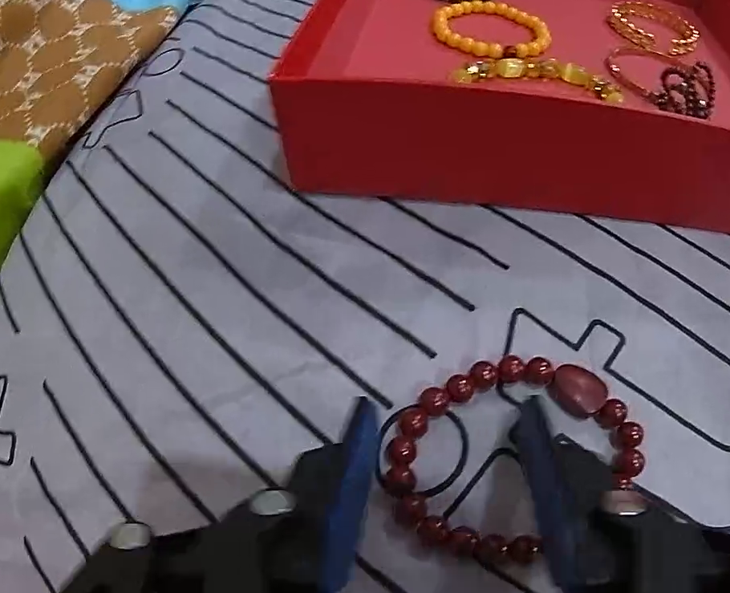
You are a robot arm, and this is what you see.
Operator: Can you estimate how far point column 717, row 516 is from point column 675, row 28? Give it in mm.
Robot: 290 millimeters.
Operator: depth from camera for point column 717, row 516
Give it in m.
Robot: 0.100 meters.
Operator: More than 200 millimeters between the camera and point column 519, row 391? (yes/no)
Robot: No.
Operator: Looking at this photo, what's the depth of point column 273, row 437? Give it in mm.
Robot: 126 millimeters.
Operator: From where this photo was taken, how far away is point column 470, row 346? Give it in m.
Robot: 0.136 meters.
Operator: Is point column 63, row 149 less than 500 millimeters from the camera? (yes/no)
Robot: Yes.
